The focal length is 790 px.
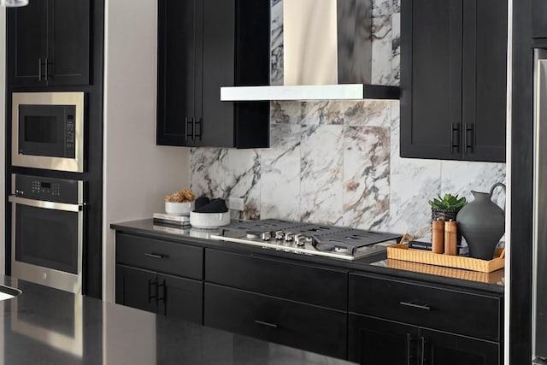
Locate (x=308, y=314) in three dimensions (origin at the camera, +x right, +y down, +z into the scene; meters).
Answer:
(0.16, 0.59, 3.55)

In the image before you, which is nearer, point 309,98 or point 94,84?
point 309,98

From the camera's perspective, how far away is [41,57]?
4703 millimetres

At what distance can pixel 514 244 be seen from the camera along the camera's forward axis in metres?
2.90

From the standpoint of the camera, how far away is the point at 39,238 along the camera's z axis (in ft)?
15.6

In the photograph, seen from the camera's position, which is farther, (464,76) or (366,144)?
(366,144)

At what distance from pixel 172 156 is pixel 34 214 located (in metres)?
0.90

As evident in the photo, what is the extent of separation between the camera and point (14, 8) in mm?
4793

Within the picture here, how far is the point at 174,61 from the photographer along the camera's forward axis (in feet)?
14.9

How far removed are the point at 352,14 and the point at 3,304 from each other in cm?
218

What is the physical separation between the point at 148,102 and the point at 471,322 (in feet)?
7.87

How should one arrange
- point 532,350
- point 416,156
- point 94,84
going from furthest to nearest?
point 94,84, point 416,156, point 532,350

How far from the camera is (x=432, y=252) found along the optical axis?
339 centimetres

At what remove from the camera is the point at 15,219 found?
4898 millimetres

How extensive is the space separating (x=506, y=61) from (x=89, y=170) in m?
2.42

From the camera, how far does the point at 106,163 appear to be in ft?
14.5

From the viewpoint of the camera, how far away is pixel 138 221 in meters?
4.57

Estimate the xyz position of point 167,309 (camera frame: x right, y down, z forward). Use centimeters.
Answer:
(-56, 67, 419)

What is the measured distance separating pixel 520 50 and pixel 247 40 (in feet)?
5.93

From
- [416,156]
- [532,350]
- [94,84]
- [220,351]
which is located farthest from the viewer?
[94,84]

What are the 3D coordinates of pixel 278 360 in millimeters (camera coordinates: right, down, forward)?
(12, 462, 2057)

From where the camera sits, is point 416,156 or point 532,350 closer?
point 532,350

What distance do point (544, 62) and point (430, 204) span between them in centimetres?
113
